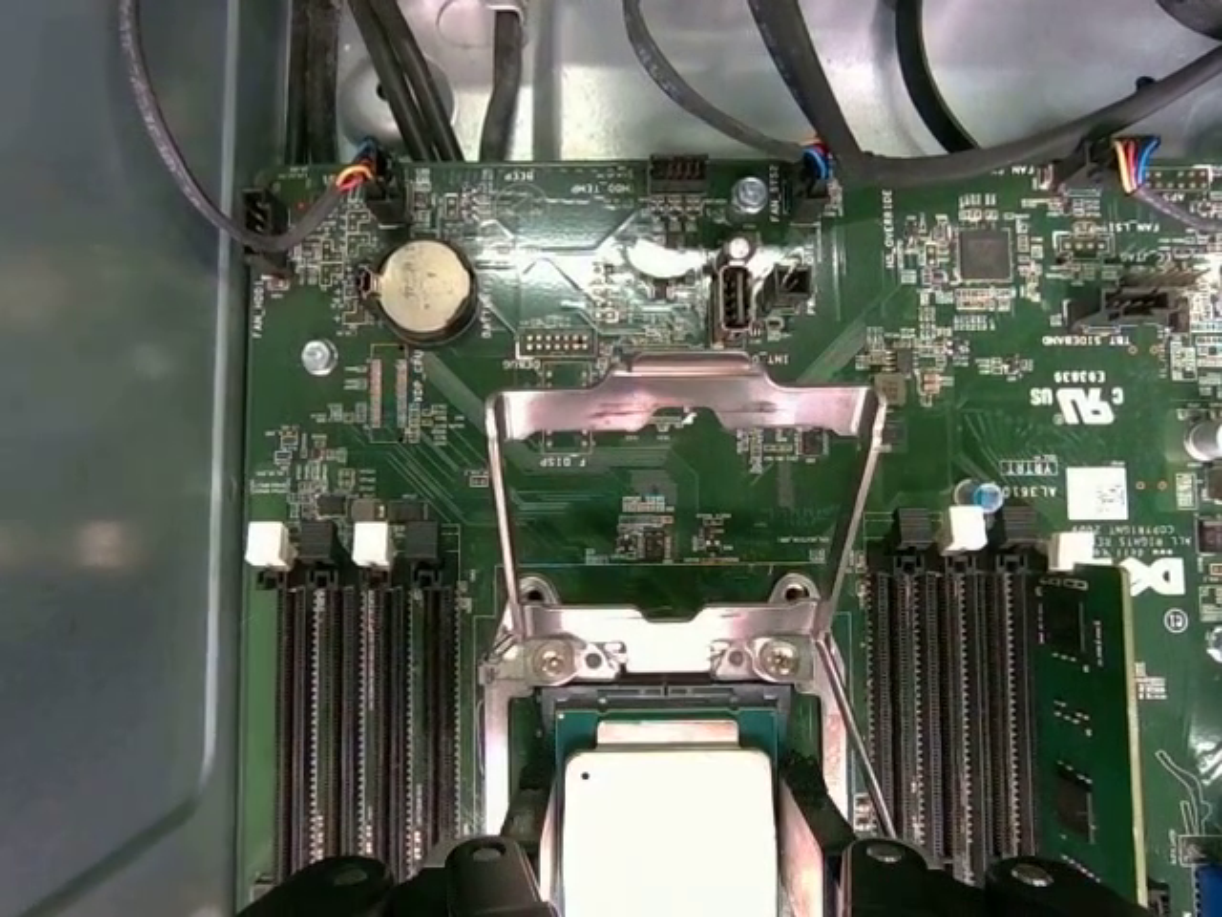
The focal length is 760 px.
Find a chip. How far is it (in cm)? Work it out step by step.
Location: (982, 247)
Endpoints: (959, 255), (1011, 255)
Size in the image = 1011 - 959 = 52 px
True size ≈ 1.1 cm
Depth = focal length * true size / size in the image = 760 * 1.1 / 52 = 16.1 cm
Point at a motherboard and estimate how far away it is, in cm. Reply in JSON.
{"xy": [1028, 619], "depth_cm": 15.5}
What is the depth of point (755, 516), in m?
0.162
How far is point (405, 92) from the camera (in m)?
0.179
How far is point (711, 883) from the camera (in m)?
0.147
